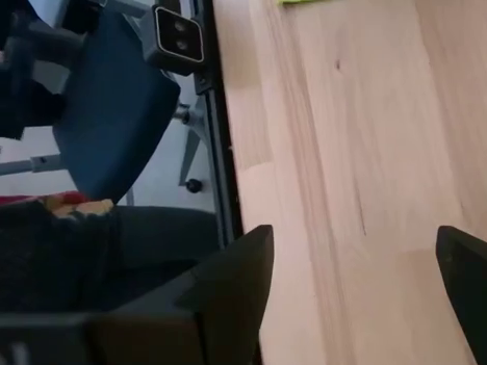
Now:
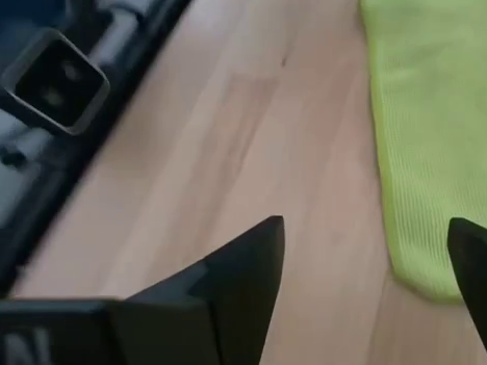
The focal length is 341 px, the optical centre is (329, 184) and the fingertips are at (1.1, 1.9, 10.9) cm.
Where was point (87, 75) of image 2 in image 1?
[187, 25]
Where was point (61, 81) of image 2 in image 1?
[179, 34]
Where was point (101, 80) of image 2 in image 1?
[197, 26]
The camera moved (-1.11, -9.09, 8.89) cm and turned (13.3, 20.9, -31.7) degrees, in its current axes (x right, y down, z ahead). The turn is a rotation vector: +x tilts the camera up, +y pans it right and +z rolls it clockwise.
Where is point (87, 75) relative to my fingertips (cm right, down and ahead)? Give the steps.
Match in image 1: (187, 25)
Lens distortion: small
Without the rotation = (187, 25) rotated by (-13.3, -20.9, 31.7) degrees = (145, 4)
Shift in y = 4 - 75 = -71 px
Pixels from centre = 4 - 184 = -180 px
Depth = (focal length * move down - pixels from centre * move ahead) / shift = (341 * (-9.09) - (-180) * 8.89) / (-71) = (-3099.69 - (-1600.2)) / (-71) = -1499.49 / (-71) = 21.1 cm
Right of the camera ~ -15.1 cm
Down from the camera ~ -6.9 cm
From the fingertips = (right, down, depth) - fingertips = (-15.1, -6.9, 21.1) - (1.1, 1.9, 10.9) = (-16.2, -8.8, 10.2) cm
Would closing now pinch that exact spot? no
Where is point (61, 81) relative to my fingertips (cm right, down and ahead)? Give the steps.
Match in image 1: (179, 34)
Lens distortion: small
Without the rotation = (179, 34) rotated by (-13.3, -20.9, 31.7) degrees = (131, 4)
Shift in y = 4 - 81 = -77 px
Pixels from centre = 4 - 184 = -180 px
Depth = (focal length * move down - pixels from centre * move ahead) / shift = (341 * (-9.09) - (-180) * 8.89) / (-77) = (-3099.69 - (-1600.2)) / (-77) = -1499.49 / (-77) = 19.5 cm
Right of the camera ~ -15.5 cm
Down from the camera ~ -6.0 cm
From the fingertips = (right, down, depth) - fingertips = (-15.5, -6.0, 19.5) - (1.1, 1.9, 10.9) = (-16.6, -7.9, 8.6) cm
Would closing now pinch that exact spot? no
